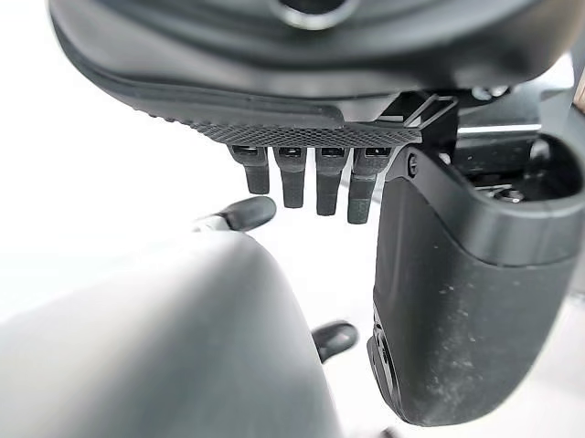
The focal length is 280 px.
Depth to the spot at pixel <291, 177>, please. Use inches. No need to be exact.
Answer: 6 inches.
Depth to the spot at pixel <395, 315>, please. Use inches. No need to be exact.
Answer: 3 inches.
Depth to the spot at pixel <240, 211>, please. Use inches. No need to be exact.
Answer: 21 inches.
Depth to the spot at pixel <310, 140>, please. Use inches. No need to be exact.
Answer: 3 inches.
Depth to the spot at pixel <426, 297>, please. Use inches. No need to be exact.
Answer: 3 inches.
